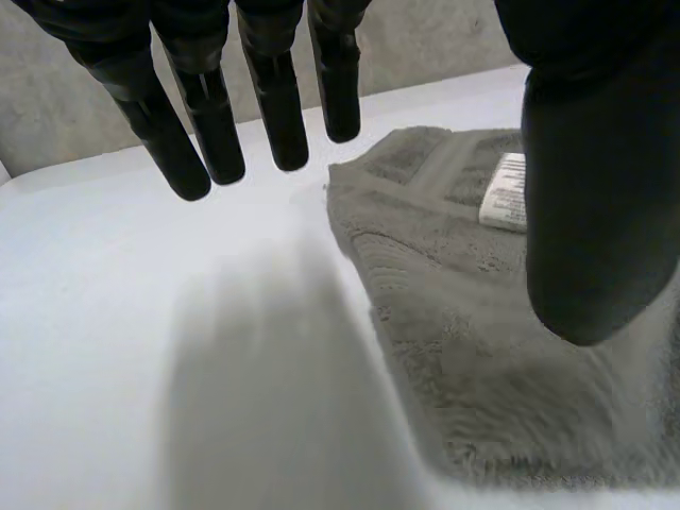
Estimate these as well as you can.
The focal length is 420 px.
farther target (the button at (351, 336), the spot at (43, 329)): not in this picture
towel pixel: (478, 361)
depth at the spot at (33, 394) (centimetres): 19.8
